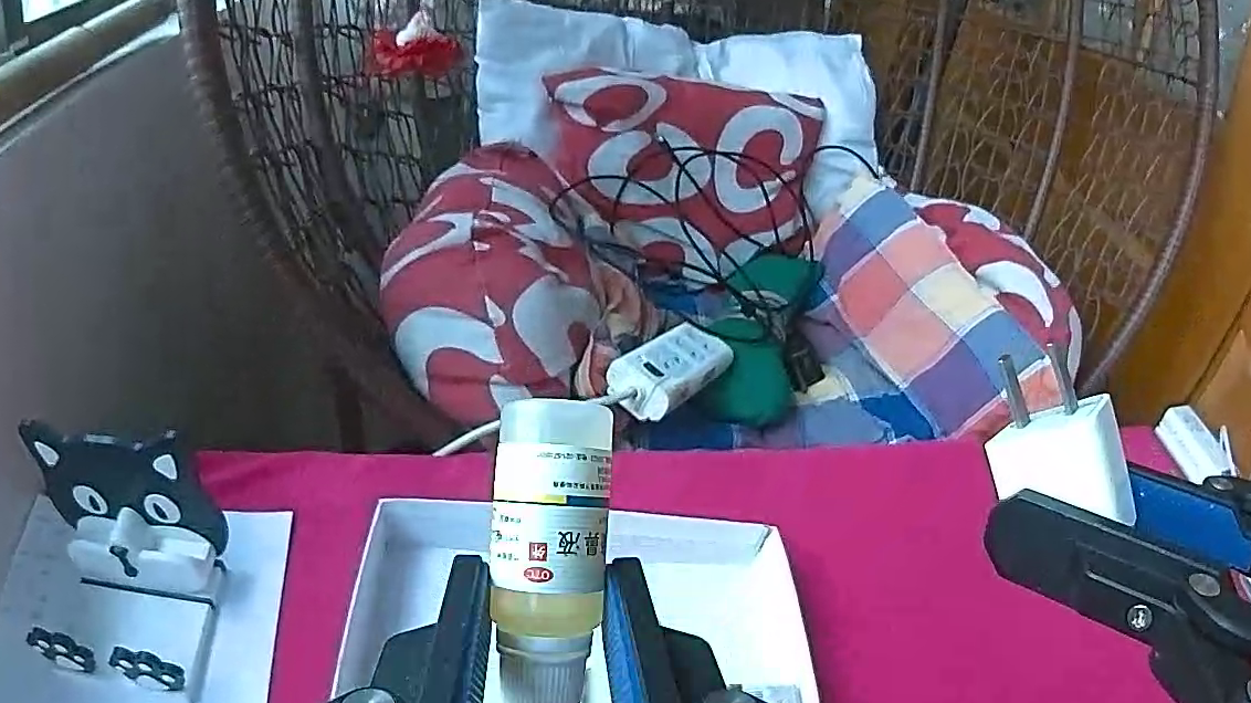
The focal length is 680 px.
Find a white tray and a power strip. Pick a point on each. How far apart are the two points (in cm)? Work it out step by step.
White tray: at (698, 587), depth ≈ 42.6 cm
Power strip: at (668, 365), depth ≈ 53.5 cm
Difference across the image ≈ 15.2 cm
Depth difference = 53.5 − 42.6 = 10.9 cm
Distance = √(difference across the image² + depth difference²) = √(15.2² + 10.9²) = 18.7 cm
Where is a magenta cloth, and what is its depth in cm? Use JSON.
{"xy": [938, 636], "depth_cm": 40.1}
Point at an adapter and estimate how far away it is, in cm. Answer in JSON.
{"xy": [1062, 464], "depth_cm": 10.5}
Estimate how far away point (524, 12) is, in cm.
76.2
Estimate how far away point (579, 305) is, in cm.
56.7
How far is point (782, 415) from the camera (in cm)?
59.2
